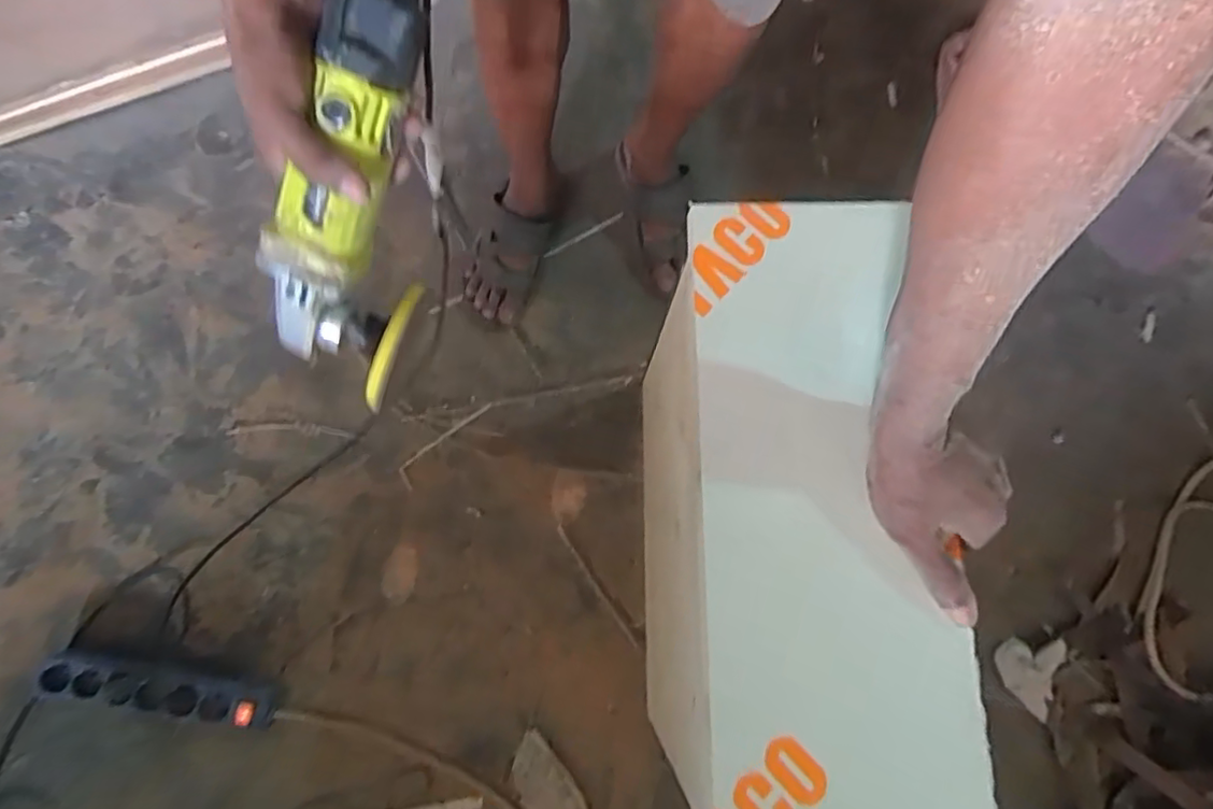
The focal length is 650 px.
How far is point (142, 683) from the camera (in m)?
0.829
